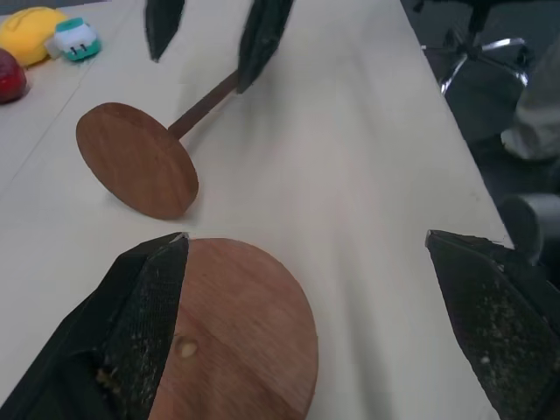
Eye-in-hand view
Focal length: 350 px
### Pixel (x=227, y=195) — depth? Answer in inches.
10.1

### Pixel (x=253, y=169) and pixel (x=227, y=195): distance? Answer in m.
0.030

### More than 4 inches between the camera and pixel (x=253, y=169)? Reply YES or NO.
YES.

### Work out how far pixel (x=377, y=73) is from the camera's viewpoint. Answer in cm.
32.0

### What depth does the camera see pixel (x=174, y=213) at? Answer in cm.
23.8

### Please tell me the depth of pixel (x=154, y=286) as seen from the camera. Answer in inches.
3.0

